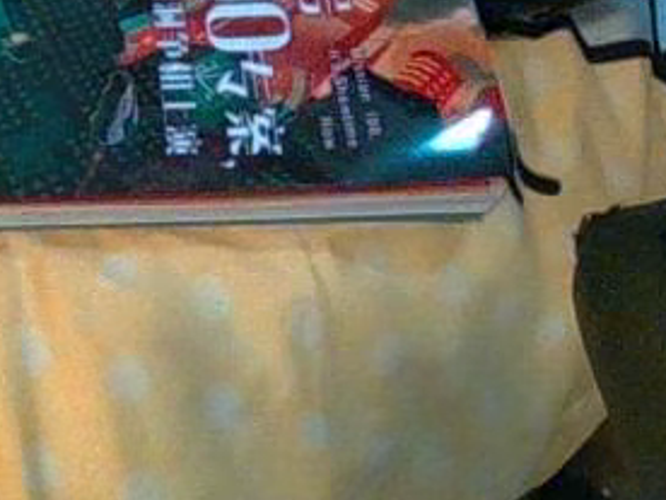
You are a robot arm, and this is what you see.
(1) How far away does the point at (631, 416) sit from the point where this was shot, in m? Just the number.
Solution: 0.097
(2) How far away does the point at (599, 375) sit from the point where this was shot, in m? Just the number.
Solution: 0.105
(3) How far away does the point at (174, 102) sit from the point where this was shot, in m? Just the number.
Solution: 0.259
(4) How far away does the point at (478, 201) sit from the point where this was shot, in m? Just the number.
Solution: 0.275
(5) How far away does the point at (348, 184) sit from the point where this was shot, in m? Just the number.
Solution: 0.262
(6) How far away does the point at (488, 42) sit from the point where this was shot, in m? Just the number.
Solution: 0.311
